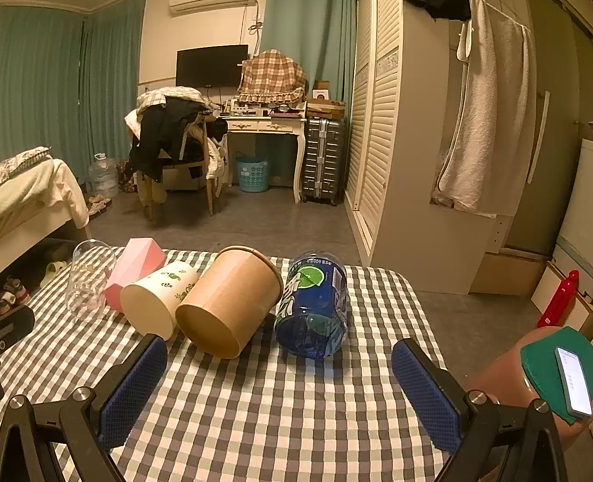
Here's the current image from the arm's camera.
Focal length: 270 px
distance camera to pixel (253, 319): 24.0 cm
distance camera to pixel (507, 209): 101.6 cm
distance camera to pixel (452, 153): 94.5 cm
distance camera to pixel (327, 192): 227.0 cm
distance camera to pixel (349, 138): 231.5 cm
